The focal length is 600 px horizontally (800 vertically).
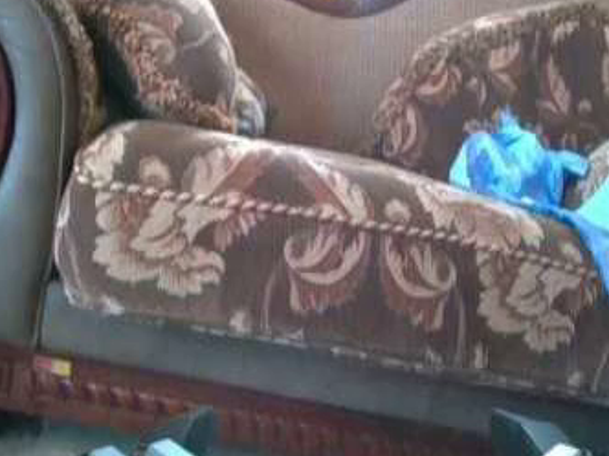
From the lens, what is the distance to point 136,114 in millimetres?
1000

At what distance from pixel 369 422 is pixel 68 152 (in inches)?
24.00

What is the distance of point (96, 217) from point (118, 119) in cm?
19.0

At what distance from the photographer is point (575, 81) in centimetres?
165.7

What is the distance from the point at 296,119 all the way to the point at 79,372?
2.937ft

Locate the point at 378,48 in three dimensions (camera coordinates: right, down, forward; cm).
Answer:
(22.8, -41.1, 180.6)

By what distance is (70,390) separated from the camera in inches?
38.41

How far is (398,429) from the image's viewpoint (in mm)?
1079

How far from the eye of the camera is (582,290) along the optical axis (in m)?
1.010

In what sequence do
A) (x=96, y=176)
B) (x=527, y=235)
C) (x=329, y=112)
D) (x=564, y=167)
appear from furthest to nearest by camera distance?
(x=329, y=112) > (x=564, y=167) > (x=527, y=235) > (x=96, y=176)

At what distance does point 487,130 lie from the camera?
1556 mm

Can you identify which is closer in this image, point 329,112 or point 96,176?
point 96,176

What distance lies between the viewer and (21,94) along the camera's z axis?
0.890 m

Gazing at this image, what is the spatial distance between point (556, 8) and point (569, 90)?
0.604 feet

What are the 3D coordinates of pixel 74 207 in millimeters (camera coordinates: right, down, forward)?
(-333, -22, 875)

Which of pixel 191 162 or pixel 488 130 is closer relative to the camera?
pixel 191 162

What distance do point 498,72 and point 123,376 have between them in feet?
3.744

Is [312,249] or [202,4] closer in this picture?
[312,249]

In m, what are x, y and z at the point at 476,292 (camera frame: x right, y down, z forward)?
(0.283, 0.079, 0.972)

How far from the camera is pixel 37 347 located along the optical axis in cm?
96.8

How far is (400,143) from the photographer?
5.071 feet

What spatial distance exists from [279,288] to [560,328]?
48.4cm

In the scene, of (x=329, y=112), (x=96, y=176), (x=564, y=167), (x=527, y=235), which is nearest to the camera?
(x=96, y=176)
